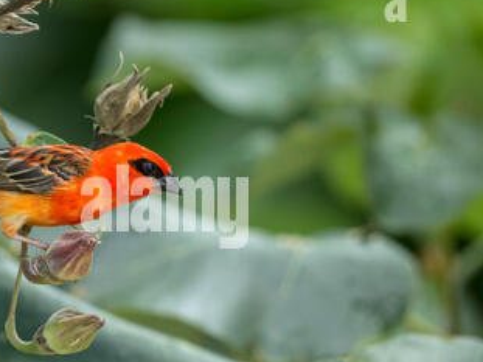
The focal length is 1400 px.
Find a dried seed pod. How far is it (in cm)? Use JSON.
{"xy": [126, 106], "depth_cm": 52.8}
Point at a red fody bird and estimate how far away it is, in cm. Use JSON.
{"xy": [34, 182], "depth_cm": 51.8}
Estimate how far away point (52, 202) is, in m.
0.519
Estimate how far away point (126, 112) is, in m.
0.527
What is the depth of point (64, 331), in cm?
54.3
